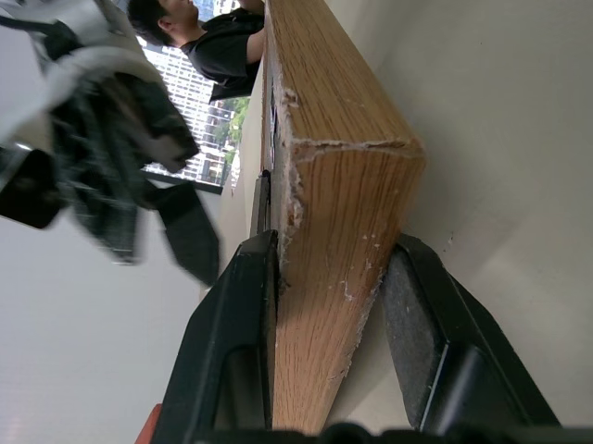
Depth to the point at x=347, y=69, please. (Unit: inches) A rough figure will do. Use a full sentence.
The estimated depth of the point at x=347, y=69 from the camera is 4 inches.
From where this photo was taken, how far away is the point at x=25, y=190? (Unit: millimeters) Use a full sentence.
The camera is separated from the point at x=25, y=190 by 174 millimeters.
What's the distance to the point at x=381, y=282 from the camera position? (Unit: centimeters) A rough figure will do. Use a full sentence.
Looking through the camera, the point at x=381, y=282 is about 9 centimeters away.
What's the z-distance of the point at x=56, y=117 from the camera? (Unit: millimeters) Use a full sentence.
The distance between the lens and the point at x=56, y=117 is 152 millimeters.
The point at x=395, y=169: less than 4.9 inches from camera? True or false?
True.
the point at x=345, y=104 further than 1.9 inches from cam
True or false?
True.
